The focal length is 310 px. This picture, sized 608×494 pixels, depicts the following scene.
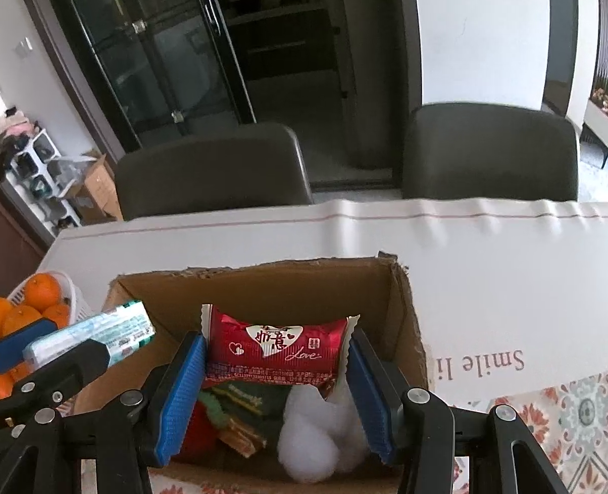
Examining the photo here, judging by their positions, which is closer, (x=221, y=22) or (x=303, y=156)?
(x=221, y=22)

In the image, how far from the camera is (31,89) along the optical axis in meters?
0.998

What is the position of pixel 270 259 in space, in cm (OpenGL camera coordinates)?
(-4.5, -1.8, -42.1)

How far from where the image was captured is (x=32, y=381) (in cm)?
7.9

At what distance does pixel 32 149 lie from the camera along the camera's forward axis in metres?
1.099

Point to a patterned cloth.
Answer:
(597,413)

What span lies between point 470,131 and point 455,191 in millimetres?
105

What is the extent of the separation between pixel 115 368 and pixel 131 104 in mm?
1507

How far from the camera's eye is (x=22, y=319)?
0.898 feet

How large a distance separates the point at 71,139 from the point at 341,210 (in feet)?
5.350

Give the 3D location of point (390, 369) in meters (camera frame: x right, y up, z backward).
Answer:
(0.028, -0.039, -0.091)

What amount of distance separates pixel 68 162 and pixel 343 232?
1.565 meters

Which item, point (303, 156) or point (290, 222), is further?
point (303, 156)

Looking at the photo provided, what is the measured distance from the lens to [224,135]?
45.4 centimetres

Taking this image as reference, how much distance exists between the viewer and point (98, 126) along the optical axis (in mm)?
1249

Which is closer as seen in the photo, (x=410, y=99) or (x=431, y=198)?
(x=431, y=198)

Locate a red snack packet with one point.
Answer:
[276,345]

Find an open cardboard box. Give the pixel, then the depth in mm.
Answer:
(407, 312), 185 mm

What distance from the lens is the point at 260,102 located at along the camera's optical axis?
8.306 feet

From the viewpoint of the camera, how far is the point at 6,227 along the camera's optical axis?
1259 mm
